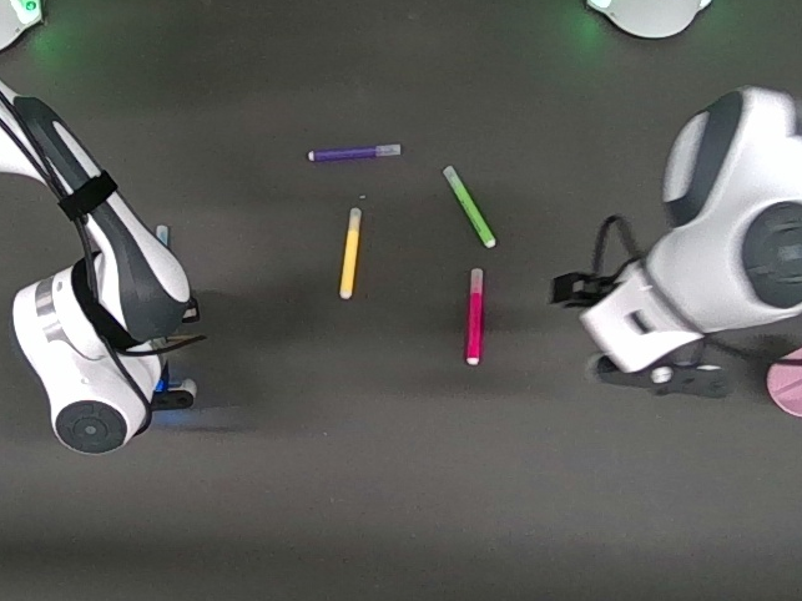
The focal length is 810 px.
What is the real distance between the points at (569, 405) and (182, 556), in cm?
52.1
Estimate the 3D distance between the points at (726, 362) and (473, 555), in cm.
41.4
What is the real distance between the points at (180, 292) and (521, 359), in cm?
50.7
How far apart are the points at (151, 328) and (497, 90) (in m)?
0.700
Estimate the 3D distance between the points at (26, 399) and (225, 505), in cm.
29.9
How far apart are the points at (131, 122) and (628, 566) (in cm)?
89.7
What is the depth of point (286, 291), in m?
1.112
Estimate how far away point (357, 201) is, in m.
1.152
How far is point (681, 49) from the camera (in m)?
1.218
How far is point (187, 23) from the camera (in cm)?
126.5
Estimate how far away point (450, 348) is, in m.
1.073
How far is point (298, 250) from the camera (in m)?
1.133
